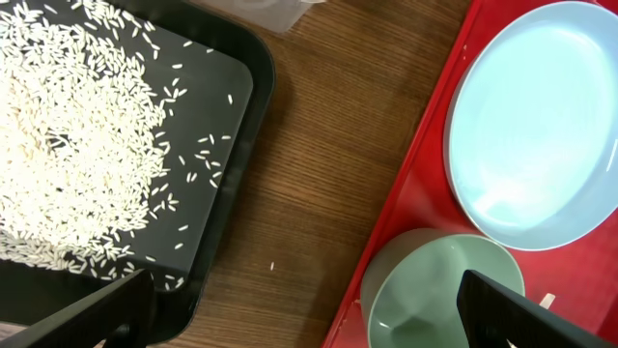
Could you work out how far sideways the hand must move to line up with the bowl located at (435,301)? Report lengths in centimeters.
right: 10 centimeters
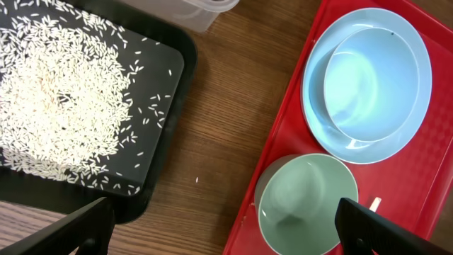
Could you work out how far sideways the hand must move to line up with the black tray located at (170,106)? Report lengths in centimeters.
left: 6 centimeters
